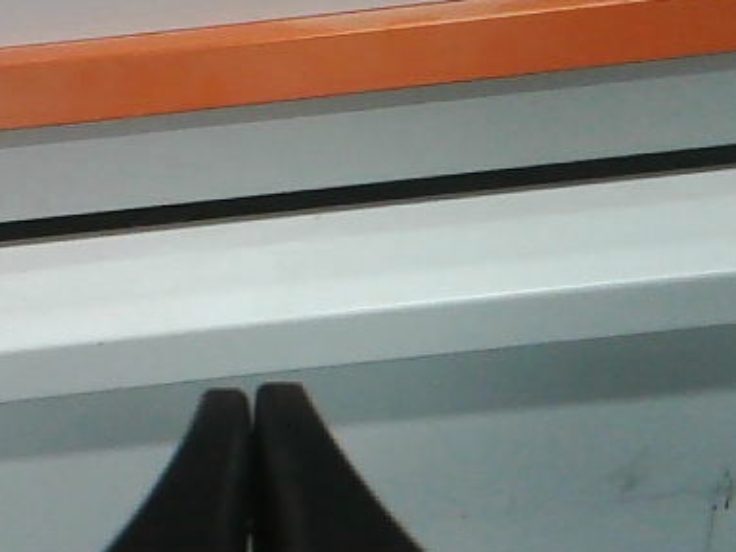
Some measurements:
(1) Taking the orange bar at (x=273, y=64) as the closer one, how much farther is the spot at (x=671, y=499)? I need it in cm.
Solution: 7.0 centimetres
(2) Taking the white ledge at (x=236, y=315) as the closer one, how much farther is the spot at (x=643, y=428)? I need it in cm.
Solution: 5.2 centimetres
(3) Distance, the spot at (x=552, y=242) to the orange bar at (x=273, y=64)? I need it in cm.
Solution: 10.8 centimetres
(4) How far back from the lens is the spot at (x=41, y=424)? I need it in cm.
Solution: 30.1 centimetres
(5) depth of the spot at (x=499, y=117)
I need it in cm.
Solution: 32.6 centimetres
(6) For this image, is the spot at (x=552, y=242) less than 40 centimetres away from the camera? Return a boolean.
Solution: True
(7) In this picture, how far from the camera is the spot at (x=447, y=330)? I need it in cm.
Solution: 29.8 centimetres
